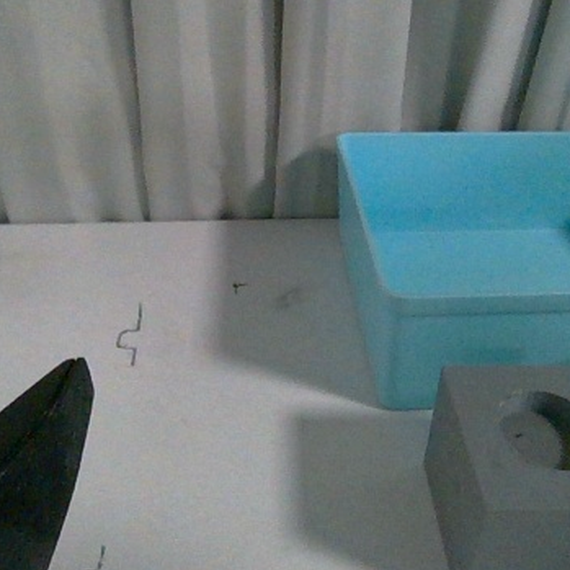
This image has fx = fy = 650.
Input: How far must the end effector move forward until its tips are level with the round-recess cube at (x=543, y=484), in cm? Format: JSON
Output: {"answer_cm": 11.3}
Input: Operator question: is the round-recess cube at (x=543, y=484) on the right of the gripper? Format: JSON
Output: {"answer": true}
